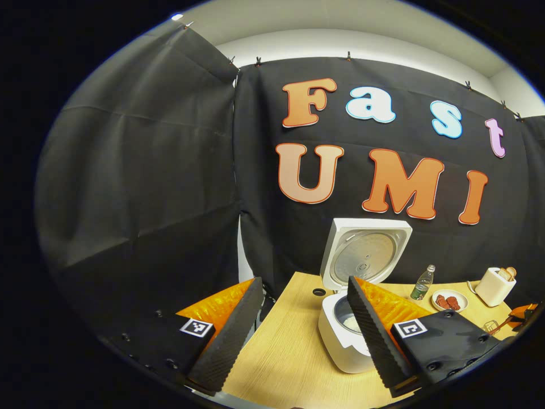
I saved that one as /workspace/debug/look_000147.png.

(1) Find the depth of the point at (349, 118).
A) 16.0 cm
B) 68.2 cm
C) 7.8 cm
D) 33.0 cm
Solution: B)
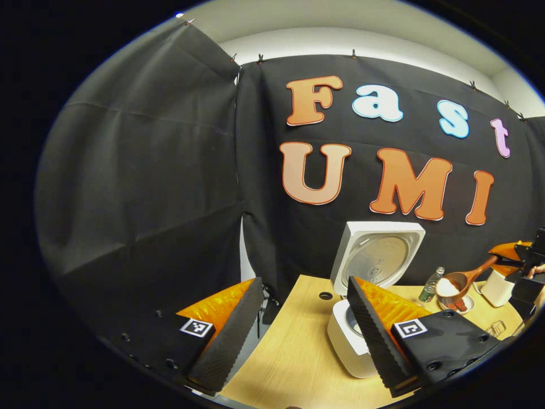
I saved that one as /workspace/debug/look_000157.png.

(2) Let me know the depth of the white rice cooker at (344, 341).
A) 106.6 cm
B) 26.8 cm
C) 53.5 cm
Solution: B)
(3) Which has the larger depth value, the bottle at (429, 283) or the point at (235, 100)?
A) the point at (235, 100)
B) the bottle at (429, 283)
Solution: A)
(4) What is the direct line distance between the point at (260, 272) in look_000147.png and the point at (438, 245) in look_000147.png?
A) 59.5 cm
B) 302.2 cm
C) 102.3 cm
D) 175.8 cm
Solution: C)
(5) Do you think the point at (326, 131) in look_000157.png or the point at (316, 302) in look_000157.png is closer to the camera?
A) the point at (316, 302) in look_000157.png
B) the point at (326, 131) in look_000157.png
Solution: A)
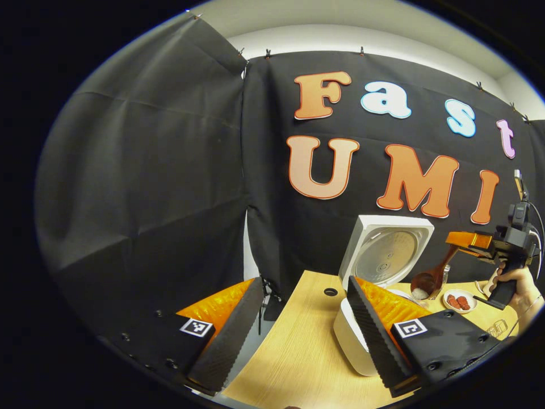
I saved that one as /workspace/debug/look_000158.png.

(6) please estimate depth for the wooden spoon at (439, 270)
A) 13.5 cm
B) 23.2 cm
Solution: B)
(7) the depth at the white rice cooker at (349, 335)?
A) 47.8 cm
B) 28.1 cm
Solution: B)
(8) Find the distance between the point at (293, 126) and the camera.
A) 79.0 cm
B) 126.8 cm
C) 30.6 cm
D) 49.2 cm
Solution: A)
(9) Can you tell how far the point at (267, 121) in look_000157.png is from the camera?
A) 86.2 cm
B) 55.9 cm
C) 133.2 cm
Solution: A)
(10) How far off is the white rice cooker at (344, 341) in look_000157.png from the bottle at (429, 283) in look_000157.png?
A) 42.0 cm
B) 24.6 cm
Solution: A)
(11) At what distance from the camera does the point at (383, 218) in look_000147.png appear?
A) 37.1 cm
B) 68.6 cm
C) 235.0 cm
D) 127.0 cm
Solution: B)
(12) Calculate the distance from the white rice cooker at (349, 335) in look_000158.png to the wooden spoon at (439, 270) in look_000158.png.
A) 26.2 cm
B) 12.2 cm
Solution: A)
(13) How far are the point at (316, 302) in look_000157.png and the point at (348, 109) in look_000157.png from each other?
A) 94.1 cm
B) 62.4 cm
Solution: A)
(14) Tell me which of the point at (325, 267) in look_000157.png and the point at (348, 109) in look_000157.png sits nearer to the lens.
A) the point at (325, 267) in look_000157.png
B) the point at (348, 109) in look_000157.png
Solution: B)
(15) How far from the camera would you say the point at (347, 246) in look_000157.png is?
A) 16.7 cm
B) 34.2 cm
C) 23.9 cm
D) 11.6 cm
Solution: B)
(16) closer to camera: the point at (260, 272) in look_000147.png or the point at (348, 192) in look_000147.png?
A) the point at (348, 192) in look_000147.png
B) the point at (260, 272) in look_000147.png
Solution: A)
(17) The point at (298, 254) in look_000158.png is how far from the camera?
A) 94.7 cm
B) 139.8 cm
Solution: A)
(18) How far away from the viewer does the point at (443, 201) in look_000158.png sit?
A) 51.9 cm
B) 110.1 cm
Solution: A)
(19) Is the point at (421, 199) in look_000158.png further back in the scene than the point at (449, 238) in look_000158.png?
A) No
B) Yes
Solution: B)
